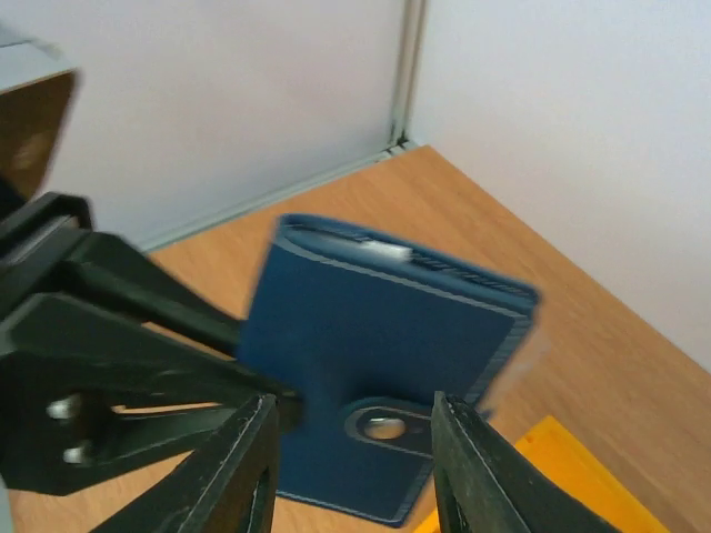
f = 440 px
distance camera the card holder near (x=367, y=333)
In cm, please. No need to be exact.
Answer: Around 12 centimeters
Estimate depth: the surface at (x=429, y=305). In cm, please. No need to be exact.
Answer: Around 11 centimeters
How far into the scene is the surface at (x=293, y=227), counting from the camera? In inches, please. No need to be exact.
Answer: Around 4 inches
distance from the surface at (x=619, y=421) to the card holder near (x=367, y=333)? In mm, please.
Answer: Around 482 millimeters
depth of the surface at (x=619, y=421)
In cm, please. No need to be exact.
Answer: Around 47 centimeters
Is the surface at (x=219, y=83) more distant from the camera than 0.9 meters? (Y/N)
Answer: N
